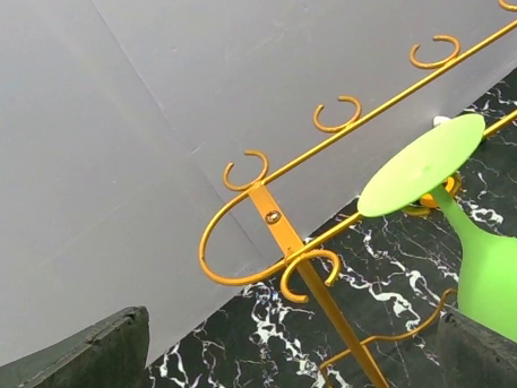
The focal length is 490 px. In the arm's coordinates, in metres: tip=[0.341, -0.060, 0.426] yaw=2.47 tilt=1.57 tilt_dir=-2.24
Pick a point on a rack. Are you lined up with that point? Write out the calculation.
Rack: at (299, 250)
Spot straight below the gripper: below the picture
Error right in the picture ≈ -0.026 m
Error up in the picture ≈ 0.096 m
Picture right, in the arm's axes = (cos(yaw), sin(yaw)) = (cos(2.47), sin(2.47)) = (-0.783, 0.622)
Picture up, in the arm's axes = (-sin(yaw), cos(yaw)) = (-0.622, -0.783)
Move = error right · picture right + error up · picture up = -0.026 · (-0.783, 0.622) + 0.096 · (-0.622, -0.783) = (-0.039, -0.091) m
New position = tip + move = (0.341, -0.060) + (-0.039, -0.091) = (0.302, -0.151) m
Length of the move = √((-0.039)² + (-0.091)²) = 0.099 m
Lined up (within 0.02 m)? 0.099 ≥ 0.02, so no
